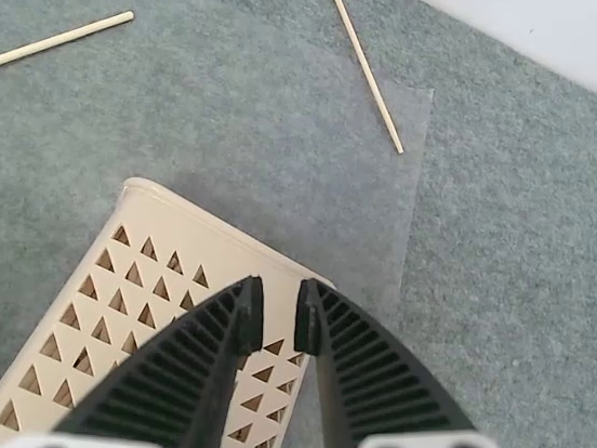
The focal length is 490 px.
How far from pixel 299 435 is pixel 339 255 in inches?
5.10

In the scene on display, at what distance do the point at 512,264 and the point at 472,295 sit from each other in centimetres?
5.6

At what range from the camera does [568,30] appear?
0.490 metres

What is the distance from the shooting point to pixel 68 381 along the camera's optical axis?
0.244 m

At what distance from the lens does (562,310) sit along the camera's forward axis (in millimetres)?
455

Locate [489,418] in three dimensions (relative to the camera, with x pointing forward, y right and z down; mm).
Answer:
(401, 151, 154)

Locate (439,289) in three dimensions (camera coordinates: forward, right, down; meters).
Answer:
(0.412, 0.117, 0.054)

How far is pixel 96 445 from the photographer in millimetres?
74

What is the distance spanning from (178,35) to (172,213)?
0.572 ft

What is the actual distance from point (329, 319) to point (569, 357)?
412mm

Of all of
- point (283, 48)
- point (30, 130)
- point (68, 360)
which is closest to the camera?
point (68, 360)

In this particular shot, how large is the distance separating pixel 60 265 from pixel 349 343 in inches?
10.17

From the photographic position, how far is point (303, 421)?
343 millimetres

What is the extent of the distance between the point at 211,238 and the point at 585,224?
39.3 centimetres

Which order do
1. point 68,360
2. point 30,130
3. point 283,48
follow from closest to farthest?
point 68,360 < point 30,130 < point 283,48

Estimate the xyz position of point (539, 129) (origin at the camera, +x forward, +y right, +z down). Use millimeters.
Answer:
(499, 242, -95)

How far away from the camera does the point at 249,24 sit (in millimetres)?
402

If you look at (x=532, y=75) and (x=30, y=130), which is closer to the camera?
(x=30, y=130)

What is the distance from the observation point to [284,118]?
0.394 metres

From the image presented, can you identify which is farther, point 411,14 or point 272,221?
point 411,14

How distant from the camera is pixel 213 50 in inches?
15.14

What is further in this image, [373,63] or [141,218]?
[373,63]

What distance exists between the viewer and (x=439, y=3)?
492 mm
